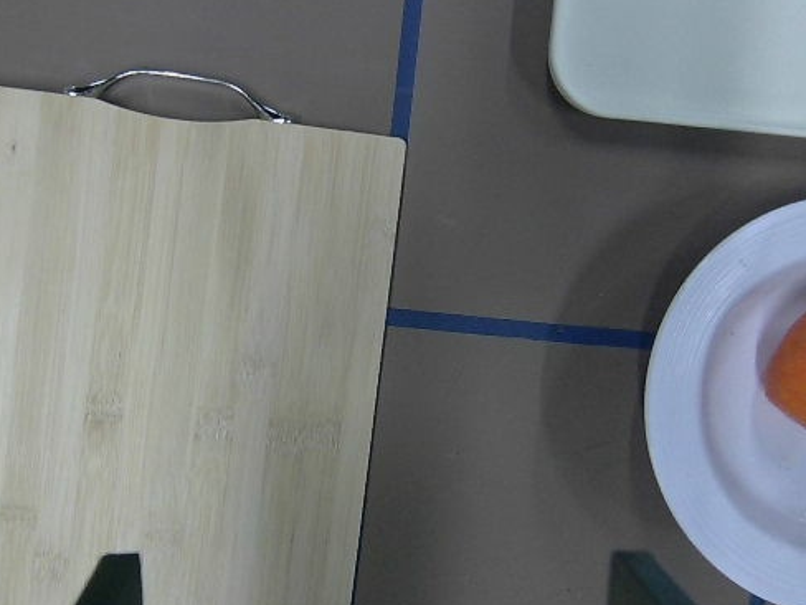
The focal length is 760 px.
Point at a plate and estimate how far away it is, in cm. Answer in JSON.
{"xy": [744, 476], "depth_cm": 42.8}
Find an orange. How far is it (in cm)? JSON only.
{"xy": [798, 377], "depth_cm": 40.1}
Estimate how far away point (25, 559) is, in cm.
40.0
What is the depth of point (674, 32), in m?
0.412
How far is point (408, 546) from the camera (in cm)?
42.5
